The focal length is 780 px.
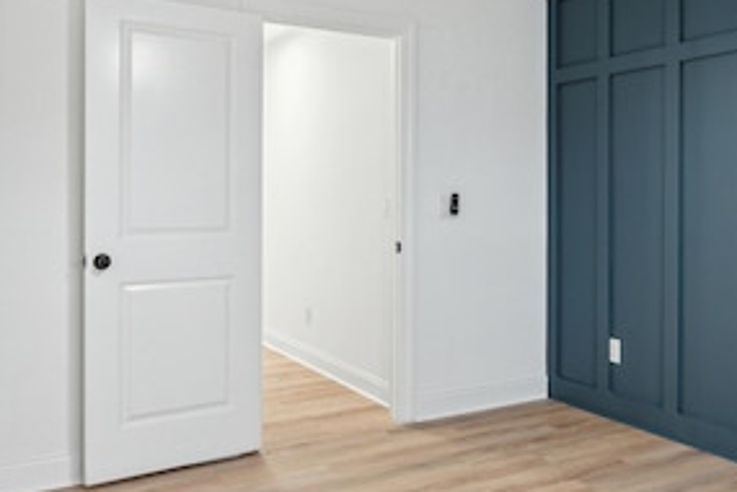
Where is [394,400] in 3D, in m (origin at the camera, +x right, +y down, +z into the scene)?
(0.16, 0.81, 4.20)

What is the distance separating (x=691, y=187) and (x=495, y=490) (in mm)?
1688

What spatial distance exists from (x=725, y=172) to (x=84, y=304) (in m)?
2.85

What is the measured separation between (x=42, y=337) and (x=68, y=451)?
1.59 ft

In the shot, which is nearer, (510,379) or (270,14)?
(270,14)

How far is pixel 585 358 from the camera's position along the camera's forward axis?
4.30m

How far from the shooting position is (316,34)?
5291 mm

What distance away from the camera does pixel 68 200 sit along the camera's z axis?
11.1 ft

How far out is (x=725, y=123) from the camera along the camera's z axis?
11.1ft

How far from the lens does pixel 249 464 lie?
3590 mm

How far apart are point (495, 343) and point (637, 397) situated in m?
0.84

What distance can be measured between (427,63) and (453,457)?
2.01 meters

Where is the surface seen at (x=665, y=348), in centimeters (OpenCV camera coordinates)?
(149, 51, 375)

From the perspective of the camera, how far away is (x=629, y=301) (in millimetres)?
3984

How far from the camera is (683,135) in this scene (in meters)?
3.61

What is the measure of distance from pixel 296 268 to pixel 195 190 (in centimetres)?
224

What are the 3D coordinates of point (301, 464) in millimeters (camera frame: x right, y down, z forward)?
(-276, 961, 3571)

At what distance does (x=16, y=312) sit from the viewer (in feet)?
11.0

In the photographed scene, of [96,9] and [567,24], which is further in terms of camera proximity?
[567,24]

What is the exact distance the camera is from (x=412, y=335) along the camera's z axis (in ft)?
13.7
